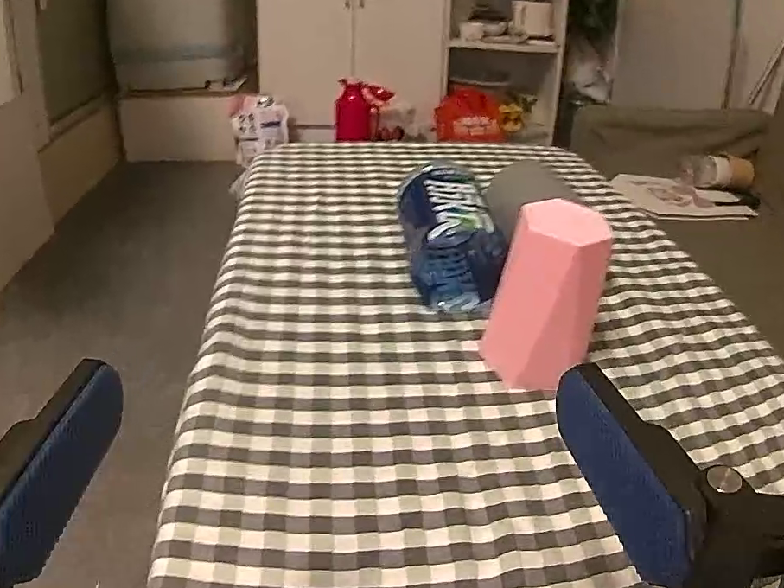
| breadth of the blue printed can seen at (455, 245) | 6.0 centimeters |
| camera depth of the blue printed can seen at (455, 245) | 31.9 centimeters |
